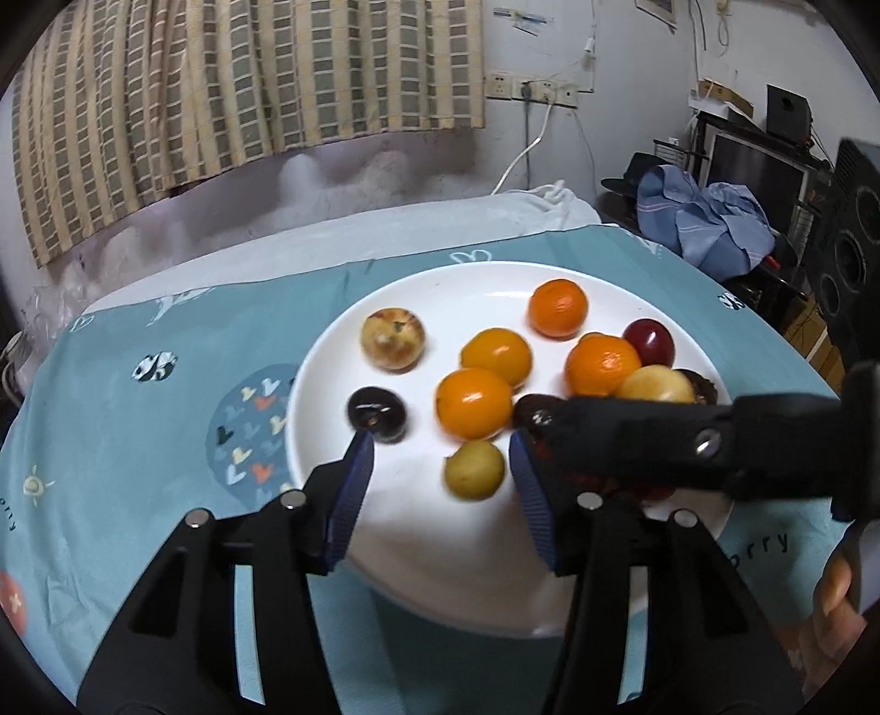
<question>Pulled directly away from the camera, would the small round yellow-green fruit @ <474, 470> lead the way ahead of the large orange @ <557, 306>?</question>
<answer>no</answer>
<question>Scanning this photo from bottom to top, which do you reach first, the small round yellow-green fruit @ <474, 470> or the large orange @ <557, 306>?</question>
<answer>the small round yellow-green fruit</answer>
